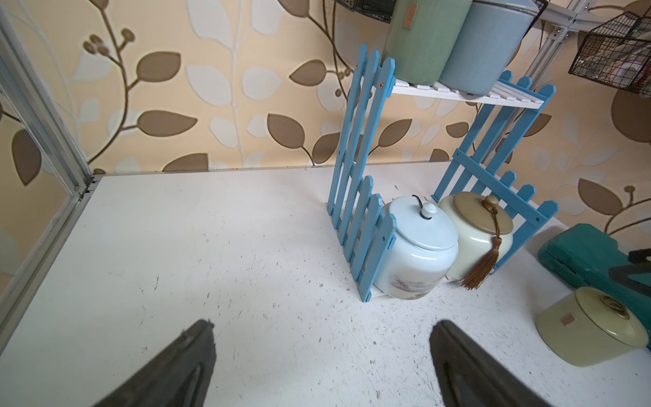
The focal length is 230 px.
Distance from the jaw tips to the pale blue canister located at (498, 20) along the approach axis in cm?
25 cm.
You're looking through the wrist camera. How would you move to aim straight at the pale blue canister located at (498, 20) in cm?
Right: 19 cm; up: 14 cm.
Estimate the sideways and vertical offset of the sage green canister located at (426, 21) from the gripper's line of sight. Measure in cm.
Right: 11 cm; up: 14 cm.
How far forward of the tool tip is the sage green canister located at (426, 21), along the tool axis in cm?
23 cm.
